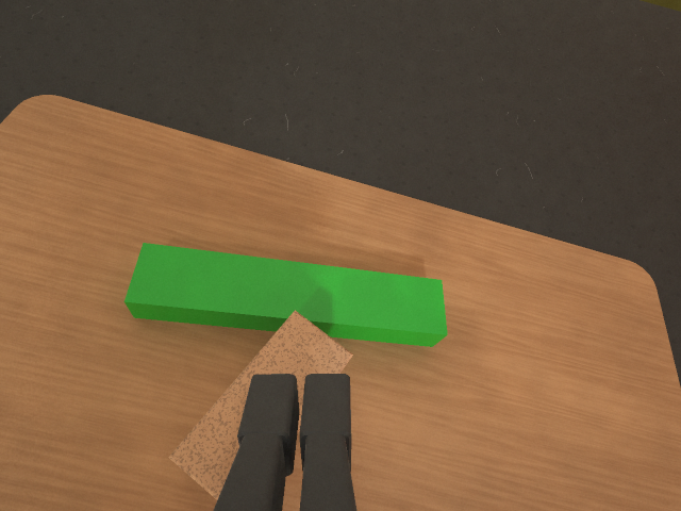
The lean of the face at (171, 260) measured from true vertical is 90°.
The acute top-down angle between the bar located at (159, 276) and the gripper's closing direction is 2°.
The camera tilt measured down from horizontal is 58°.
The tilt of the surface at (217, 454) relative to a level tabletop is 0°.
